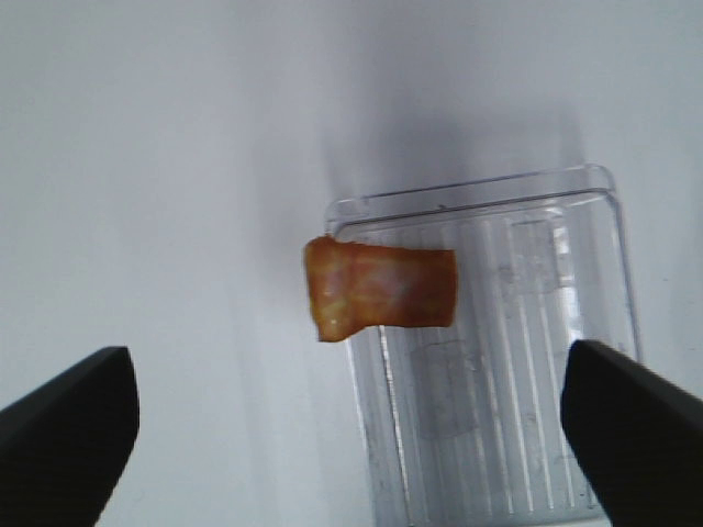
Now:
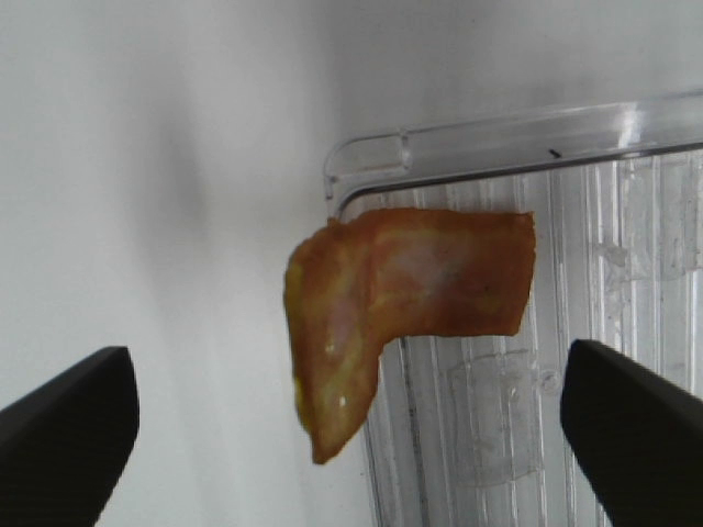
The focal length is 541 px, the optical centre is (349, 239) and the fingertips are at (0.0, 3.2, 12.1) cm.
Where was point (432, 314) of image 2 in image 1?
[396, 312]
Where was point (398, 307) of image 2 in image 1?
[374, 305]
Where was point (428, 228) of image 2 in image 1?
[391, 259]
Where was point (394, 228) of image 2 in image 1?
[370, 257]
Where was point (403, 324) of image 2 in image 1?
[378, 316]
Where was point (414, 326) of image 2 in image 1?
[385, 318]
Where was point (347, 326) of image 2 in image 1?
[336, 287]
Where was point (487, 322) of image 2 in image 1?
[431, 318]
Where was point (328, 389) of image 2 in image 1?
[326, 310]
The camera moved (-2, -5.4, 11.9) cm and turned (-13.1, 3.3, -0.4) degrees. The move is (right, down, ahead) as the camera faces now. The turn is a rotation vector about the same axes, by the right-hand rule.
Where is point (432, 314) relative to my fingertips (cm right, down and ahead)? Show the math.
Match in image 1: (396, 312)
Lens distortion: small
Without the rotation = (396, 312) rotated by (13.1, -3.3, 0.4) degrees = (364, 188)
Shift in y = 188 - 314 = -126 px
Pixels from centre = 188 - 239 = -51 px
Depth = (focal length * move down - pixels from centre * move ahead) / shift = (541 * (-5.4) - (-51) * 11.9) / (-126) = (-2921.4 - (-606.9)) / (-126) = -2314.5 / (-126) = 18.4 cm
Right of the camera = (x - centre x) * depth / focal length = (432 - 349) * 18.4 / 541 = 2.8 cm
Down from the camera = (y - centre y) * depth / focal length = (314 - 239) * 18.4 / 541 = 2.6 cm
From the fingertips = (right, down, depth) - fingertips = (2.8, 2.6, 18.4) - (0.0, 3.2, 12.1) = (2.8, -0.6, 6.3) cm
If I closed now, would that point be between the fingertips? no
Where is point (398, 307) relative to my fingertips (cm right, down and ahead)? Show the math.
Match in image 1: (374, 305)
Lens distortion: small
Without the rotation = (374, 305) rotated by (13.1, -3.3, 0.4) degrees = (343, 181)
Shift in y = 181 - 307 = -126 px
Pixels from centre = 181 - 239 = -58 px
Depth = (focal length * move down - pixels from centre * move ahead) / shift = (541 * (-5.4) - (-58) * 11.9) / (-126) = (-2921.4 - (-690.2)) / (-126) = -2231.2 / (-126) = 17.7 cm
Right of the camera = (x - centre x) * depth / focal length = (398 - 349) * 17.7 / 541 = 1.6 cm
Down from the camera = (y - centre y) * depth / focal length = (307 - 239) * 17.7 / 541 = 2.2 cm
From the fingertips = (right, down, depth) - fingertips = (1.6, 2.2, 17.7) - (0.0, 3.2, 12.1) = (1.6, -1.0, 5.6) cm
If I closed now, would that point be between the fingertips? no
